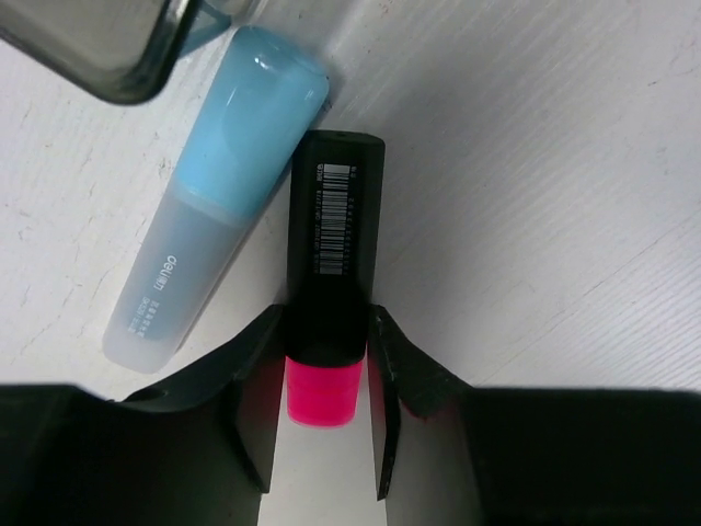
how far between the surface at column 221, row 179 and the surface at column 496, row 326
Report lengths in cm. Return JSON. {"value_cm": 10.7}
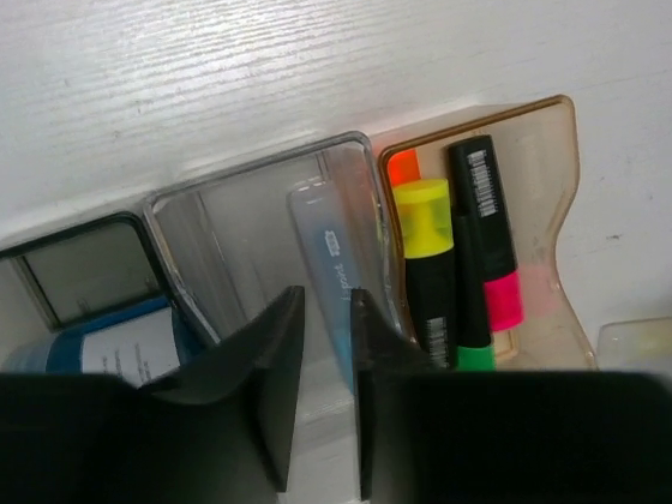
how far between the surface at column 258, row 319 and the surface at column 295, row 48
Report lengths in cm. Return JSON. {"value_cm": 13.8}
